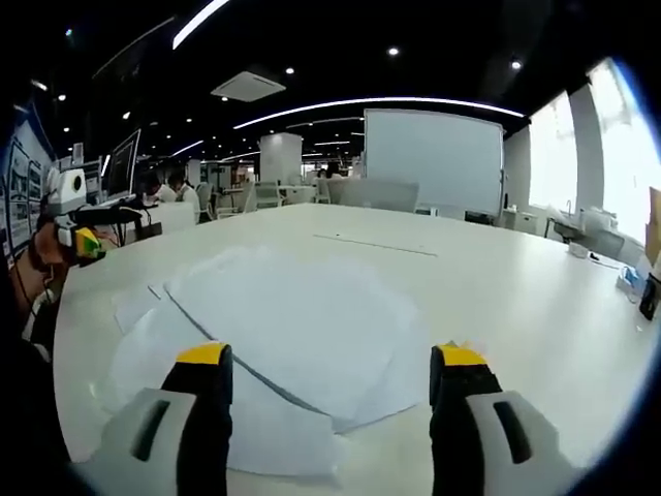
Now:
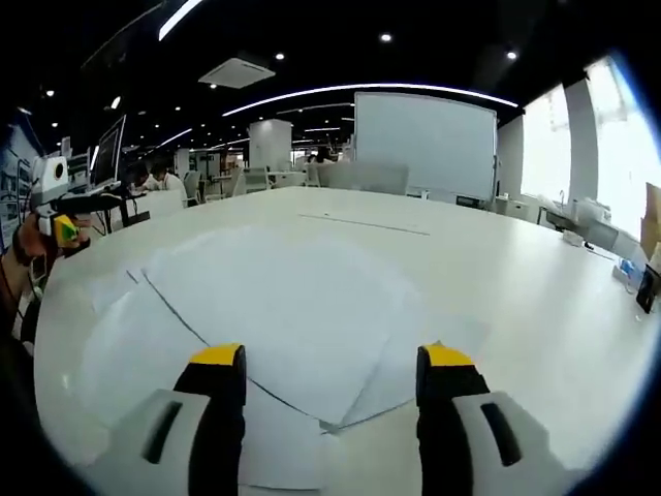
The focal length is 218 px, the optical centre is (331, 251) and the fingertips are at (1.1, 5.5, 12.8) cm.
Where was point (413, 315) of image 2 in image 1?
[417, 333]
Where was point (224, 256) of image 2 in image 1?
[242, 277]
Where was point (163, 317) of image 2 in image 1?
[189, 332]
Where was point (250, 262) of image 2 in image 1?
[267, 284]
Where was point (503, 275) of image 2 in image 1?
[506, 293]
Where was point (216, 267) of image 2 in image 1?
[235, 287]
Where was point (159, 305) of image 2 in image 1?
[183, 320]
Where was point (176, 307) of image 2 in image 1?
[200, 322]
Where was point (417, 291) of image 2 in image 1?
[422, 311]
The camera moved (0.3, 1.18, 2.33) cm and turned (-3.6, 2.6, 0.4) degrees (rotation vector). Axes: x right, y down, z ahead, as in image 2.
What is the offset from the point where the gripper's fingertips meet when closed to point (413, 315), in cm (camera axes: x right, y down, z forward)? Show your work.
In image 1: (417, 333)
Lens distortion: too large to triangulate
Estimated depth ≈ 16.8 cm
Right of the camera ≈ 6.9 cm
Down from the camera ≈ 5.4 cm
From the fingertips = (right, down, depth) − fingertips = (6.9, 5.4, 16.8) − (1.1, 5.5, 12.8) = (5.8, -0.1, 4.0) cm
Would closing now pinch that exact spot? no
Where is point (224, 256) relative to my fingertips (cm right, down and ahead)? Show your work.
In image 1: (242, 277)
Lens distortion: small
With the camera's turn undone = (242, 277) rotated by (3.6, -2.6, -0.4) degrees = (231, 264)
Parallax in y = 264 − 256 = 8 px, too small to triangulate
Estimated depth ≈ 26.8 cm
Right of the camera ≈ -14.3 cm
Down from the camera ≈ 0.8 cm
From the fingertips = (right, down, depth) − fingertips = (-14.3, 0.8, 26.8) − (1.1, 5.5, 12.8) = (-15.4, -4.7, 14.0) cm
Would closing now pinch that exact spot? no
